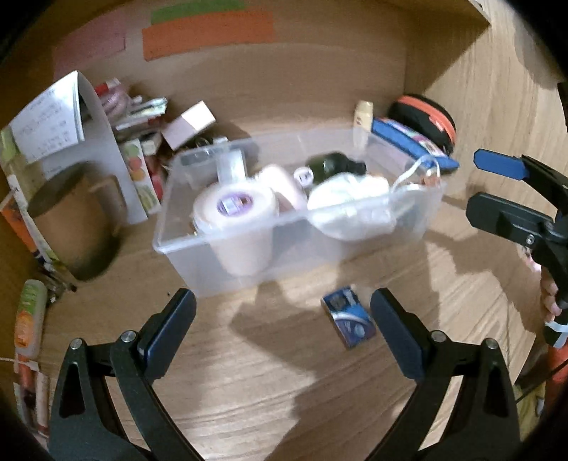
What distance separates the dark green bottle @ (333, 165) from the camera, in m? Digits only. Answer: 0.236
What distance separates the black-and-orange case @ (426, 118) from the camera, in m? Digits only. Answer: 0.302
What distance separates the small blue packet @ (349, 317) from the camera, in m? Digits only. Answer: 0.155
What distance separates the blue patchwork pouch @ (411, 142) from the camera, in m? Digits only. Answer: 0.308
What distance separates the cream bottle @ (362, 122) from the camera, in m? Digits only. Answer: 0.370
